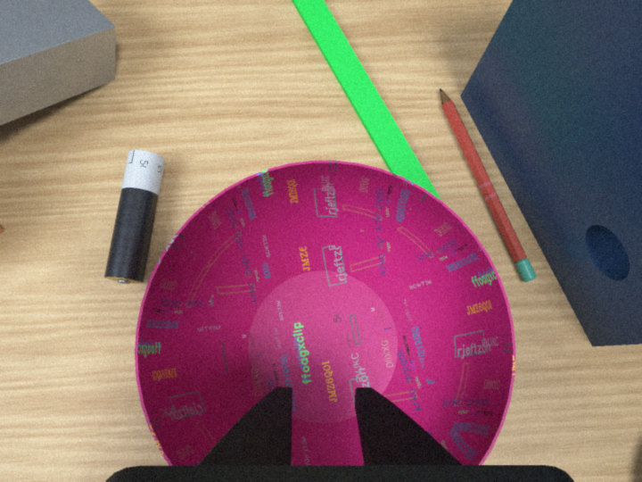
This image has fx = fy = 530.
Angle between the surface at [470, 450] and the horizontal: 85°
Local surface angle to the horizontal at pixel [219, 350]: 47°
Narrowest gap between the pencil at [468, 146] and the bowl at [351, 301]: 51 millimeters
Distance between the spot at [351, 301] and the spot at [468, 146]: 103 millimeters
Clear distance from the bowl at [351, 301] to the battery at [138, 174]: 37 millimeters
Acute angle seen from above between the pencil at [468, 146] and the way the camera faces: 24°
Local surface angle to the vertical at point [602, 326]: 0°
